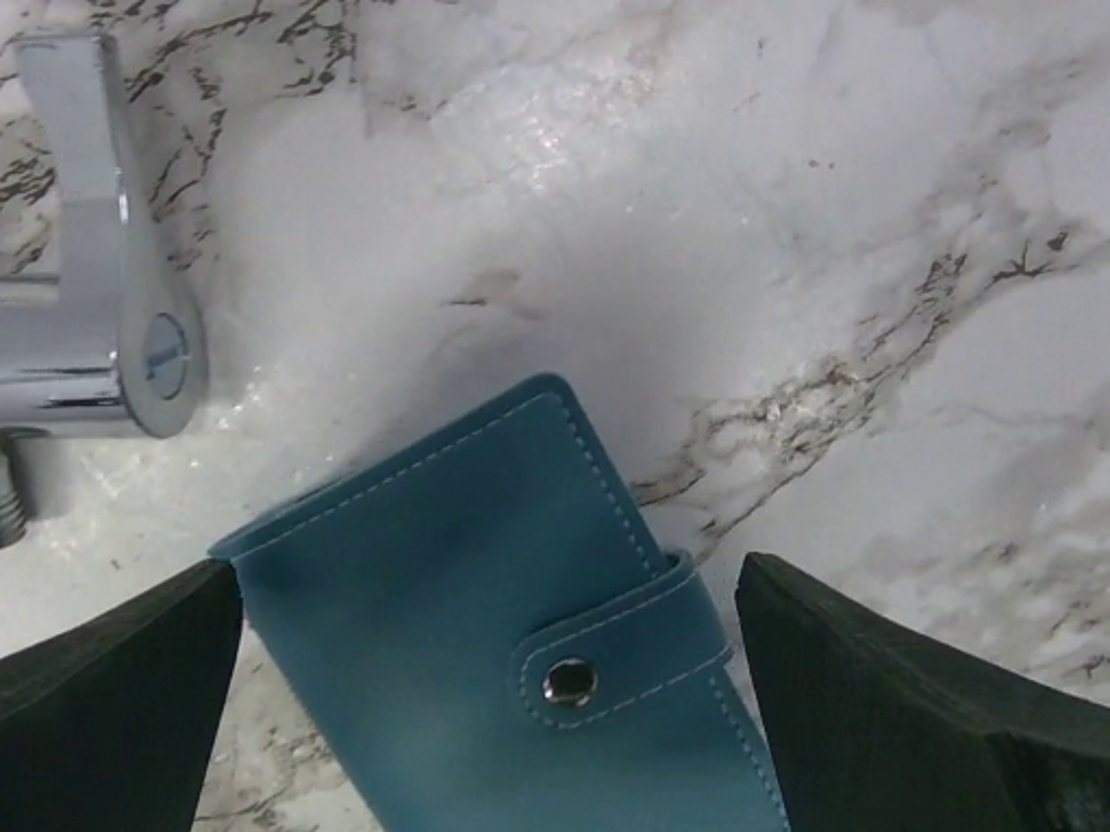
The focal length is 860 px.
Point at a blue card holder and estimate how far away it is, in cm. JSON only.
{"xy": [515, 776], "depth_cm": 16.2}
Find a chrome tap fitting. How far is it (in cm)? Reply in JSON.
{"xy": [24, 374], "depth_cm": 14.1}
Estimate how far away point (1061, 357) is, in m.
0.163
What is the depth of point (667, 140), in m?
0.155
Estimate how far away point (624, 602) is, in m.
0.153
